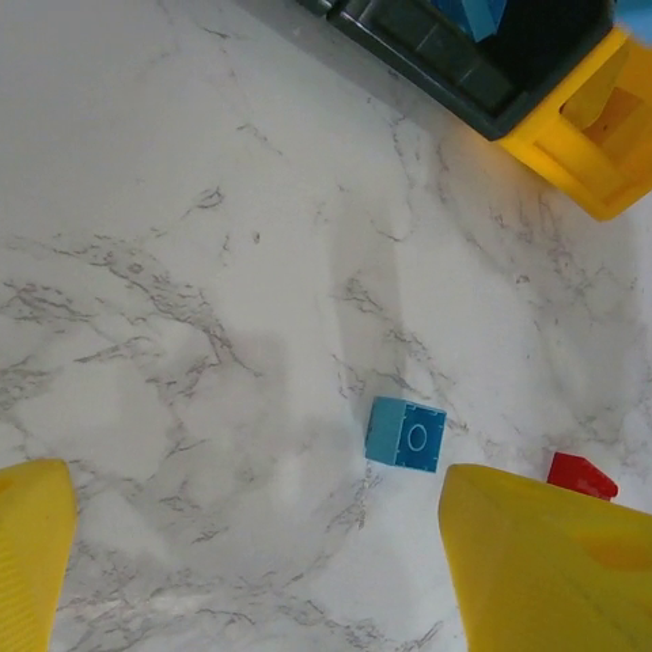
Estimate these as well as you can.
The span of the loose blue lego at (405, 435) from edge to edge is 37 millimeters.
Given the loose blue lego at (405, 435) and the loose red lego at (580, 474), the farther one from the lens is the loose red lego.
The camera is separated from the table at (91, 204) by 197 millimeters.
